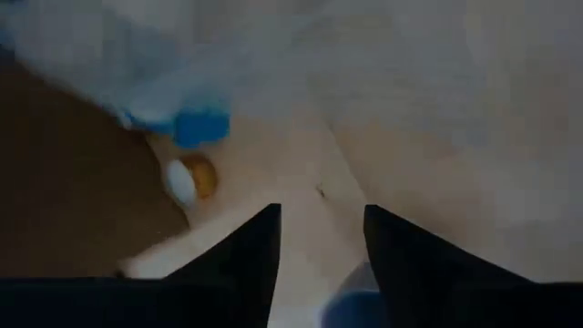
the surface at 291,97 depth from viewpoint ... 10.8 inches
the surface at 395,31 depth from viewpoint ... 8.5 inches
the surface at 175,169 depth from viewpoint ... 13.2 inches
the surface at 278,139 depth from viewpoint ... 11.6 inches
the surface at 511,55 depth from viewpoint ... 7.2 inches
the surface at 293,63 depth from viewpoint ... 10.5 inches
